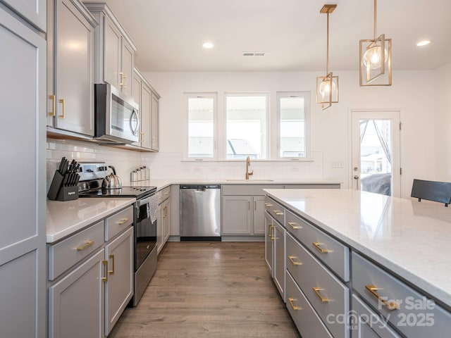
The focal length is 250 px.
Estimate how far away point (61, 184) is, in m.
1.756
